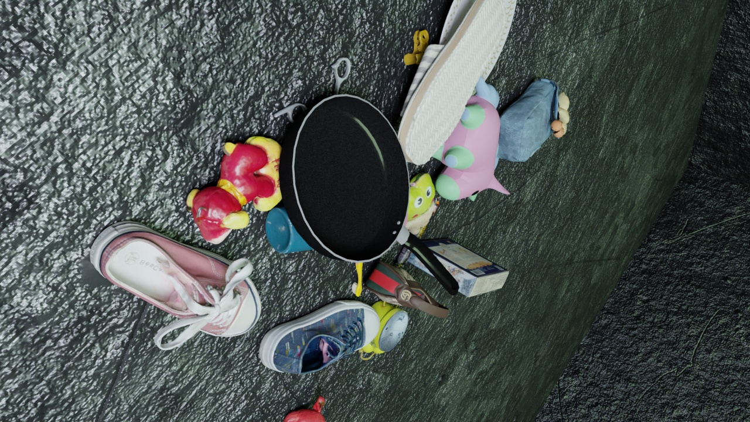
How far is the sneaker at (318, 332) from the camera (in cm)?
82.7
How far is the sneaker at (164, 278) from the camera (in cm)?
59.0
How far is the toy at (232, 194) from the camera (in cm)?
59.6
